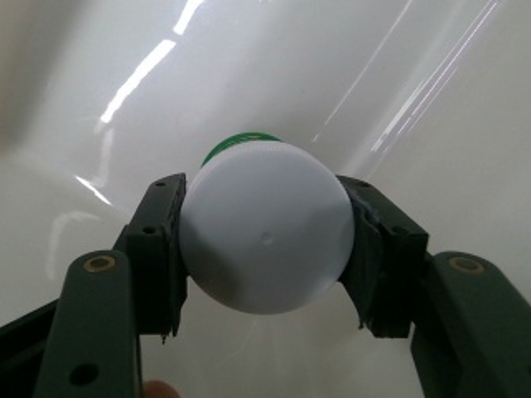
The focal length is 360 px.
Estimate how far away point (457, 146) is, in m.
0.149
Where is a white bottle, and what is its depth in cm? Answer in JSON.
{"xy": [266, 226], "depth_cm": 8.8}
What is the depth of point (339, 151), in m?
0.152
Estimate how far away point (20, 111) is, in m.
0.152
